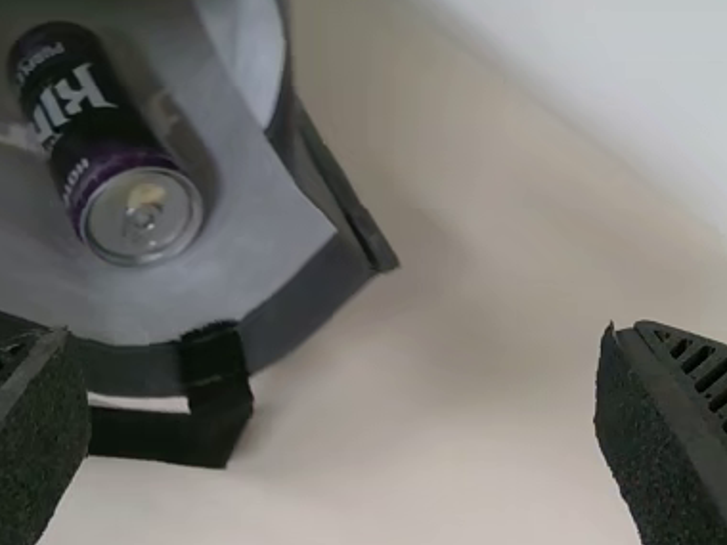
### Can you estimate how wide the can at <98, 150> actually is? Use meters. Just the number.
0.046

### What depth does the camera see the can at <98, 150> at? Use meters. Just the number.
0.324

